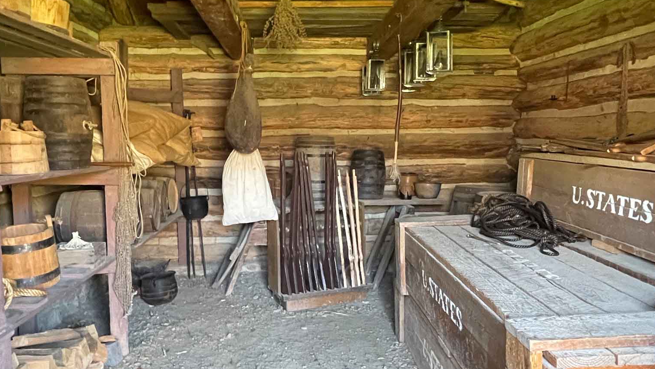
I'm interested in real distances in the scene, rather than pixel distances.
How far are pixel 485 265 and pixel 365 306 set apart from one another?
2.03 meters

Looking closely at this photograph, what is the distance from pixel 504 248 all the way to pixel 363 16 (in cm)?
243

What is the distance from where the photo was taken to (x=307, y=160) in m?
4.23

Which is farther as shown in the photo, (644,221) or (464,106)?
(464,106)

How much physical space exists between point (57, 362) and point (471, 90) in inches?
168

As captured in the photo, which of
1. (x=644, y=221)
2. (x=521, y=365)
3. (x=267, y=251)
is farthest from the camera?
(x=267, y=251)

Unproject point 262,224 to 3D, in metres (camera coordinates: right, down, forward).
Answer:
(-0.64, 0.38, 4.49)

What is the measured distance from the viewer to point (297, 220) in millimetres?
4160

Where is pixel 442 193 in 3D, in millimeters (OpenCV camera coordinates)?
(1234, 96, 4974)

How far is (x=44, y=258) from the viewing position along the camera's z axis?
229cm

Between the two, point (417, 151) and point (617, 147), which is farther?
point (417, 151)

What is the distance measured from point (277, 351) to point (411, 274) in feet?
3.57

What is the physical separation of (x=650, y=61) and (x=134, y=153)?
3462 millimetres

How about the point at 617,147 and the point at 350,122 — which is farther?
the point at 350,122

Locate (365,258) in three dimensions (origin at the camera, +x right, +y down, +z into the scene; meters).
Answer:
(0.37, 0.72, 4.53)

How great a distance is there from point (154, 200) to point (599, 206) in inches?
119

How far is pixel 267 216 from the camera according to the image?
415 centimetres

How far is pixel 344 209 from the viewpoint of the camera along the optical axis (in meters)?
4.30

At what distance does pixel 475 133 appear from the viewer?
495 centimetres

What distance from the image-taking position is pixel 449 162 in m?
4.99

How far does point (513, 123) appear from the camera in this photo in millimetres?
4969

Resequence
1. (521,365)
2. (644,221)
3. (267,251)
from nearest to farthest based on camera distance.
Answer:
(521,365)
(644,221)
(267,251)

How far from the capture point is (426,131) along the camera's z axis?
16.1ft
